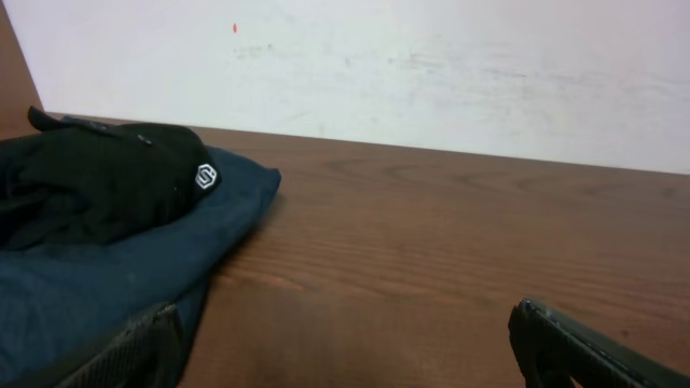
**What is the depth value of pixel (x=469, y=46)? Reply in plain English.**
Somewhere near 533 mm.

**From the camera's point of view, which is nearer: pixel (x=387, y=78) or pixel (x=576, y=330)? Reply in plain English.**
Pixel (x=576, y=330), I think.

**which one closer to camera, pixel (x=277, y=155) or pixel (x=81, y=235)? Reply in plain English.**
Should be pixel (x=81, y=235).

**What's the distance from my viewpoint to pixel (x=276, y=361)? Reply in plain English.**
Somewhere near 256 mm.

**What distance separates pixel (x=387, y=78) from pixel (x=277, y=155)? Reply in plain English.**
Roughly 216 mm.

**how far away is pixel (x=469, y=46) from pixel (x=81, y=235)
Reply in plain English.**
Best guess: 537 mm.

